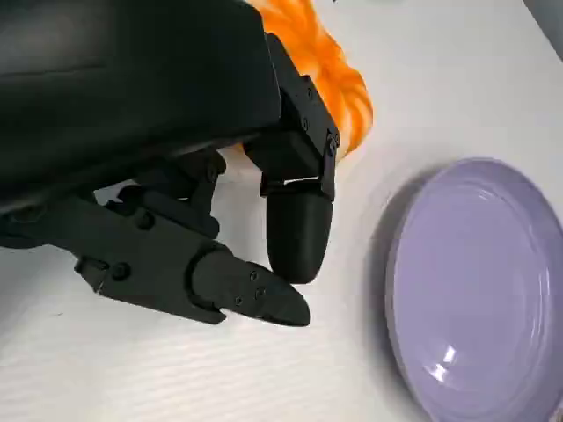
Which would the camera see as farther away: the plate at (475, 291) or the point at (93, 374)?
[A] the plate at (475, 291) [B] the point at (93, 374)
A
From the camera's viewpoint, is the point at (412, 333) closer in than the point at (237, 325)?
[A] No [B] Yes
A
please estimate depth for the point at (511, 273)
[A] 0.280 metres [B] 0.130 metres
A
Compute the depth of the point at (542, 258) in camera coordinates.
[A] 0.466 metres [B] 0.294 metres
B
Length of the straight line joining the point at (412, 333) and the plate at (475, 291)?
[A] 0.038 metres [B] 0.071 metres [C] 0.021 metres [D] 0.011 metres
B
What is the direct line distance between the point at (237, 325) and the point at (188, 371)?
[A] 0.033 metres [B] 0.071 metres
A
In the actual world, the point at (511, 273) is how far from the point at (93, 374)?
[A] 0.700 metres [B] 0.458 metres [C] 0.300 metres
C
